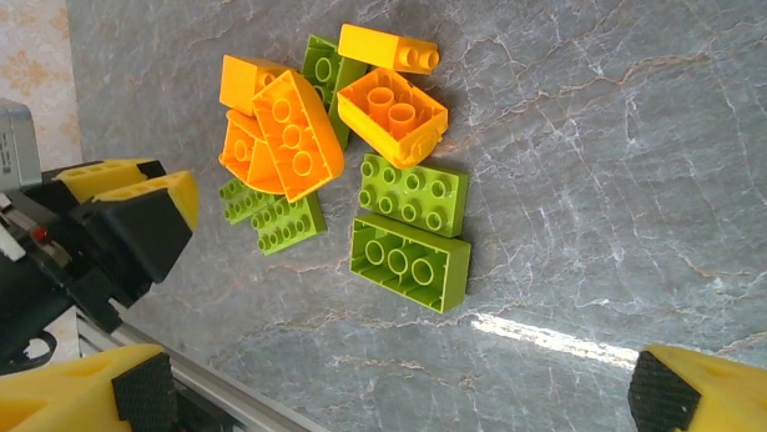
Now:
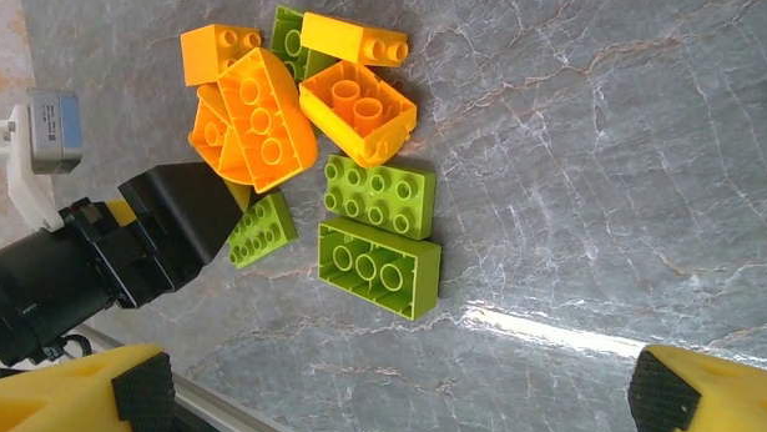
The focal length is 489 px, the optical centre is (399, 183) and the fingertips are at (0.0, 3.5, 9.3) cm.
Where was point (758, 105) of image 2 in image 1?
out of view
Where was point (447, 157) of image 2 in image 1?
[480, 160]
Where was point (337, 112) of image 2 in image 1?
[373, 118]
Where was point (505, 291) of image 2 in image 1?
[532, 289]
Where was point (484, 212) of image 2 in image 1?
[514, 213]
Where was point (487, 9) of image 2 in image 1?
[526, 21]
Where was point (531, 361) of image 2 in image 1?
[555, 357]
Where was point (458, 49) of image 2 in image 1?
[496, 57]
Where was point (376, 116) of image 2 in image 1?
[410, 120]
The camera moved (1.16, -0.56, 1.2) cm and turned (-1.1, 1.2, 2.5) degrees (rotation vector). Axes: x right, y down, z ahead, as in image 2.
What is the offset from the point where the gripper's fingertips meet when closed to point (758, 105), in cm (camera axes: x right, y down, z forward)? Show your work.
In image 1: out of view, so can't triangulate
Depth ~ 14.9 cm
Right of the camera ~ 11.1 cm
Down from the camera ~ -2.4 cm
From the fingertips = (right, down, depth) - fingertips = (11.1, -2.4, 14.9) - (0.0, 3.5, 9.3) = (11.1, -5.9, 5.6) cm
Between the fingers? no
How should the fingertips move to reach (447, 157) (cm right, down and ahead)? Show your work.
In image 1: (480, 160)
Lens distortion: small
Without the rotation = (480, 160) rotated by (1.1, -1.2, -2.5) degrees = (468, 147)
Parallax in x = 468 - 447 = 21 px
Pixels from centre = 468 - 399 = 69 px
Depth = (focal length * move right - pixels from centre * move ahead) / parallax = (489 * 1.16 - 69 * 1.2) / 21 = (567.24 - 82.8) / 21 = 484.44 / 21 = 23.1 cm
Right of the camera = (x - centre x) * depth / focal length = (447 - 399) * 23.1 / 489 = 2.3 cm
Down from the camera = (y - centre y) * depth / focal length = (157 - 183) * 23.1 / 489 = -1.2 cm
From the fingertips = (right, down, depth) - fingertips = (2.3, -1.2, 23.1) - (0.0, 3.5, 9.3) = (2.3, -4.7, 13.8) cm
Between the fingers? no
